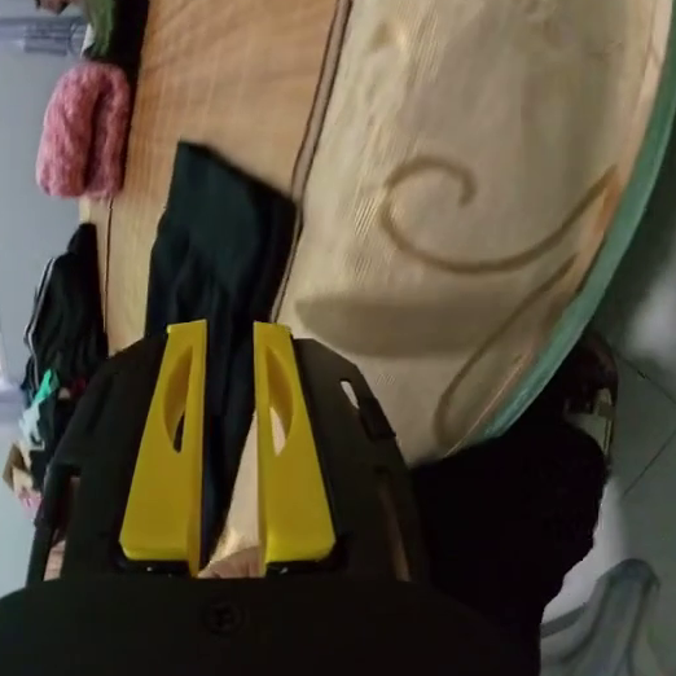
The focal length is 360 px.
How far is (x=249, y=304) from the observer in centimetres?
25.6

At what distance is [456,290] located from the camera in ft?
0.709

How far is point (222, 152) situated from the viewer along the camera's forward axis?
32.0 centimetres

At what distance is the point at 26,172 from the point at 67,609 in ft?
9.584

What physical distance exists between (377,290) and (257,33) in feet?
0.859

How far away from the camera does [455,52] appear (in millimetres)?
155

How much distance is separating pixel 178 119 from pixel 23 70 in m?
2.446

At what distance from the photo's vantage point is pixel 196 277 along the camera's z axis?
1.076 feet

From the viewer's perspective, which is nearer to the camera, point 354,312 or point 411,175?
point 411,175

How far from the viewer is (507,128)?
0.173 metres

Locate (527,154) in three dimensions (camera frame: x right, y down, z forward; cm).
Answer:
(11.2, -9.8, 18.0)

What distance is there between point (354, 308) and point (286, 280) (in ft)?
0.178

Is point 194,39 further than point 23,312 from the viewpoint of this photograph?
No

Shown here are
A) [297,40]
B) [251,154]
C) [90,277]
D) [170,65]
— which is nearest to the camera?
[297,40]

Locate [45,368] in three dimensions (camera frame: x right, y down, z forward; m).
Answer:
(-1.062, 0.116, 1.031)

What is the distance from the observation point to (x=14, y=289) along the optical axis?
203.4 centimetres

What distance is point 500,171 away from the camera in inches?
7.22

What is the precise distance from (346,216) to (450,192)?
6.0 centimetres

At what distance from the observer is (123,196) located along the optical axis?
0.741 m

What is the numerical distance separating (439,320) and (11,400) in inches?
148.35

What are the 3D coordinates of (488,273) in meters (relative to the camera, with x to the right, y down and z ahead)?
(0.092, -0.037, 0.213)

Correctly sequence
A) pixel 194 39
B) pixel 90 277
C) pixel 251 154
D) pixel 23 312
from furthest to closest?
pixel 23 312
pixel 90 277
pixel 194 39
pixel 251 154

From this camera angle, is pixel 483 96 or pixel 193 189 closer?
pixel 483 96
